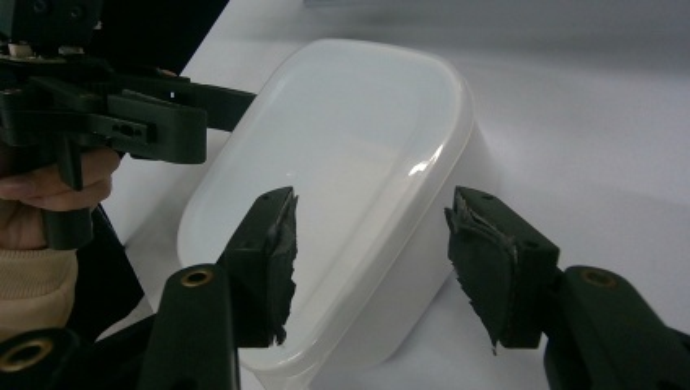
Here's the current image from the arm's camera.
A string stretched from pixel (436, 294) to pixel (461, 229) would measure 3 inches.
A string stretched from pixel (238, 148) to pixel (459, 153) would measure 4 inches.
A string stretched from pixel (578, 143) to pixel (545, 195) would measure 1 inch.
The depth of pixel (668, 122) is 5 inches.
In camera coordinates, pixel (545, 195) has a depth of 6 inches.
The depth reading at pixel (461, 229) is 4 inches.
